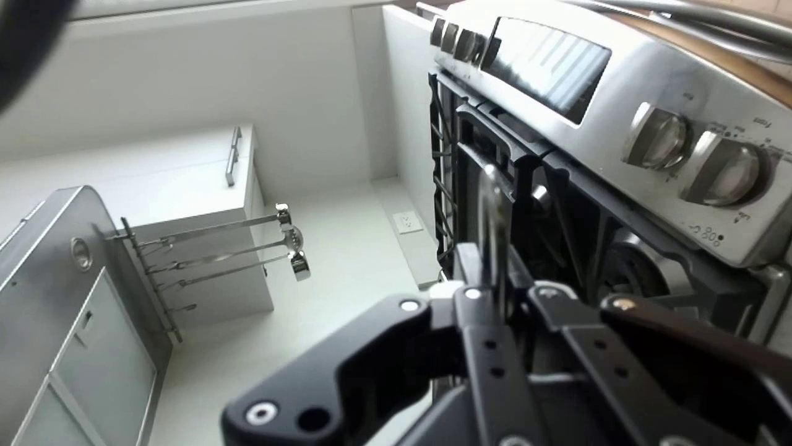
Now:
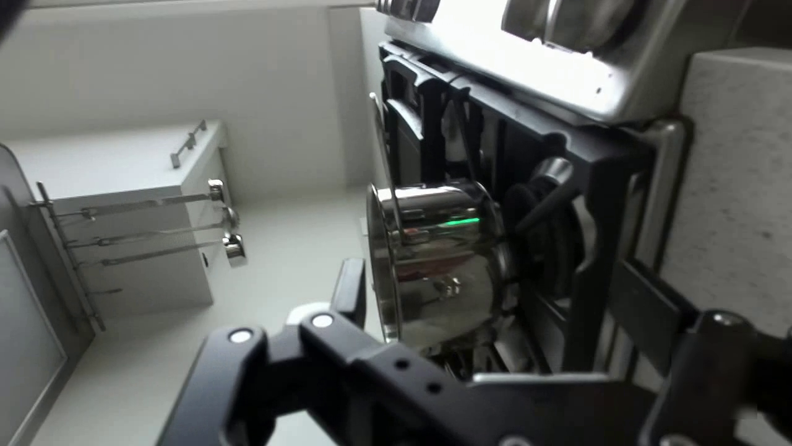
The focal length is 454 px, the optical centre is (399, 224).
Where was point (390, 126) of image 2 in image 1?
[459, 167]
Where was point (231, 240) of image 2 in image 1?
[296, 256]
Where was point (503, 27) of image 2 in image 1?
[626, 160]
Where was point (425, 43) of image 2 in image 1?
[495, 97]
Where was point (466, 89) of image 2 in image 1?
[564, 171]
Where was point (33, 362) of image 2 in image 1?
[136, 379]
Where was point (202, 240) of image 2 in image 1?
[267, 257]
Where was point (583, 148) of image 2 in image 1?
[707, 278]
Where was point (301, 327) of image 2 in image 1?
on the gripper
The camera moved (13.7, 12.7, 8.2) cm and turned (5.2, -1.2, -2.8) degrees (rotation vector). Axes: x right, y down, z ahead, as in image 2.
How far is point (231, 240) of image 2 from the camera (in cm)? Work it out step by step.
Match in image 1: (296, 256)
Lens distortion: small
Corrected for the turn = (296, 256) rotated by (-5.2, 1.2, 2.8) degrees = (303, 293)
Disparity in x = 303 - 231 = 72 px
Pixels from centre = 303 - 399 = -96 px
Depth = (focal length * move right - pixels from centre * move ahead) / disparity = (454 * 13.7 - (-96) * 8.2) / 72 = (6219.8 - (-787.2)) / 72 = 7007 / 72 = 97.3 cm
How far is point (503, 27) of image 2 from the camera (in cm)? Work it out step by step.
Match in image 1: (626, 160)
Lens distortion: small
Corrected for the turn = (626, 160) rotated by (-5.2, 1.2, 2.8) degrees = (638, 213)
Disparity in y = 213 - 27 = 186 px
Pixels from centre = 213 - 224 = -11 px
Depth = (focal length * move down - pixels from centre * move ahead) / disparity = (454 * 12.7 - (-11) * 8.2) / 186 = (5765.8 - (-90.2)) / 186 = 5856 / 186 = 31.5 cm
